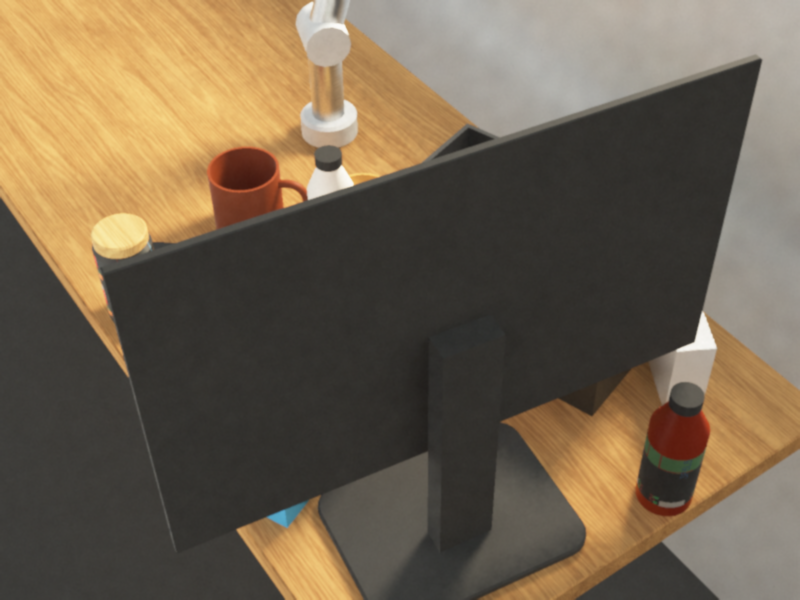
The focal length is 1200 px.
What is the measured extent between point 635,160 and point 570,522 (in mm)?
387

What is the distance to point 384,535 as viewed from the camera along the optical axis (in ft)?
3.706

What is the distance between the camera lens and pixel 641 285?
1029mm

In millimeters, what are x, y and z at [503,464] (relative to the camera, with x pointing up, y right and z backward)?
(-162, 102, -1186)

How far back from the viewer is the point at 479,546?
3.674 feet

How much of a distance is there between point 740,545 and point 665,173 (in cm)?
101.1

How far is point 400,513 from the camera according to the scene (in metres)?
1.147

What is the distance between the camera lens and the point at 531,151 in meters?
0.856

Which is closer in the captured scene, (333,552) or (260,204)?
(333,552)

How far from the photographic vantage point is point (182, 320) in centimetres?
80.8

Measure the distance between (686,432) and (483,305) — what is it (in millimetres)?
255

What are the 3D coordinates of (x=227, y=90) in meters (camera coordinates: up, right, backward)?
(0.288, -0.237, -1.649)

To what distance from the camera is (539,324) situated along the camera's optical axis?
3.275 feet

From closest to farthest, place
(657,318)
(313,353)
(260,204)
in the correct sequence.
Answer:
(313,353) < (657,318) < (260,204)

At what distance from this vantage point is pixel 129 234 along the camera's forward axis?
1.260 metres

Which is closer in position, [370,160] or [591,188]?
[591,188]

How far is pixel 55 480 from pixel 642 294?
1361 millimetres
